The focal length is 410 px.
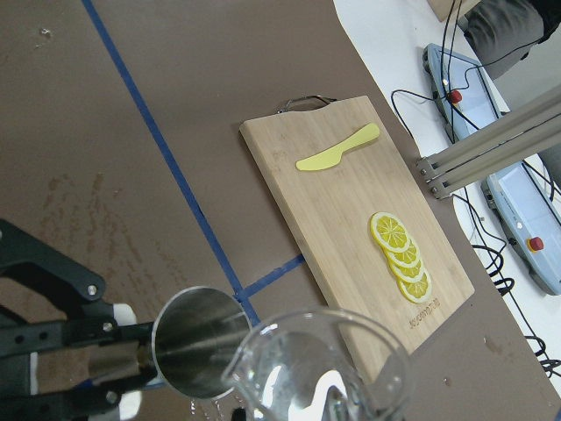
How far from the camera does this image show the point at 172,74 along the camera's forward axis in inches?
18.24

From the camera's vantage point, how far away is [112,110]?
16.09 inches

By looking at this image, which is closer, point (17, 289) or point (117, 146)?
point (17, 289)

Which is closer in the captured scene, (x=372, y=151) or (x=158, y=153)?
(x=158, y=153)

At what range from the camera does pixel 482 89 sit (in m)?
1.044

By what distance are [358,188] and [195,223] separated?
22.4 centimetres

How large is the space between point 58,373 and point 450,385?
0.447m

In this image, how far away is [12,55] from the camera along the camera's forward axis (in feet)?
1.234

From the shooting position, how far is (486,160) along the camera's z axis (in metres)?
0.556

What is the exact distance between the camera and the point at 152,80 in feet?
1.464

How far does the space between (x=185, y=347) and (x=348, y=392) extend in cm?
8.7

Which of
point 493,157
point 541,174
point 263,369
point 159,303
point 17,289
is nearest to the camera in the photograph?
point 263,369

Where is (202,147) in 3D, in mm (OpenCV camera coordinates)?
(-88, -68, 448)

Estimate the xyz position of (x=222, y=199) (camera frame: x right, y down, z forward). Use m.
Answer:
(-0.064, -0.010, 0.437)

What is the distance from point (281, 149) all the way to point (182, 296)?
1.052 ft

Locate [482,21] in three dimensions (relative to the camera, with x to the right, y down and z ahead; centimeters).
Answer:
(62.4, -58.2, 125.4)

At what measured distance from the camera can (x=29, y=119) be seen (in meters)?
0.363

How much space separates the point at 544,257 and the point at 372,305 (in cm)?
64.2

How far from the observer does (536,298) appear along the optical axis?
875 mm

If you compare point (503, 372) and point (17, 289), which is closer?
point (17, 289)

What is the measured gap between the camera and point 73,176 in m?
0.365

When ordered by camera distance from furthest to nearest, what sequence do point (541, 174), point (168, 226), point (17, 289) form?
1. point (541, 174)
2. point (168, 226)
3. point (17, 289)

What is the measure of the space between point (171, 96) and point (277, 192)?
159 millimetres
